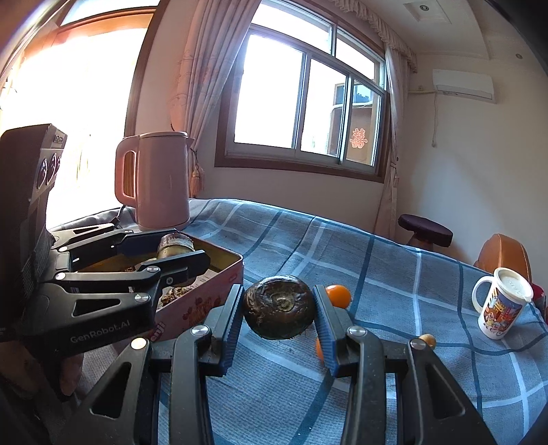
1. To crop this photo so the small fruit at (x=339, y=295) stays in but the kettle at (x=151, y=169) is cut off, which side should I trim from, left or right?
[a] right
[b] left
[b] left
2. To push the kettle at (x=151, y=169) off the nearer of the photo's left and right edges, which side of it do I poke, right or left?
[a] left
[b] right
[b] right
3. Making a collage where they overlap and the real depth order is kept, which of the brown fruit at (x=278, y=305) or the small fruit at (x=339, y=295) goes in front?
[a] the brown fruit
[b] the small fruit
[a] the brown fruit
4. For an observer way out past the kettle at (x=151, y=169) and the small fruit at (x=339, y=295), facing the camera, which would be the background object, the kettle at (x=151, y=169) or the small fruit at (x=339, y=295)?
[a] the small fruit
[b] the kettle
[a] the small fruit
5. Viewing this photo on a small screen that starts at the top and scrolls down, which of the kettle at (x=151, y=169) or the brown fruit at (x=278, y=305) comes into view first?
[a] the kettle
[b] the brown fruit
[a] the kettle
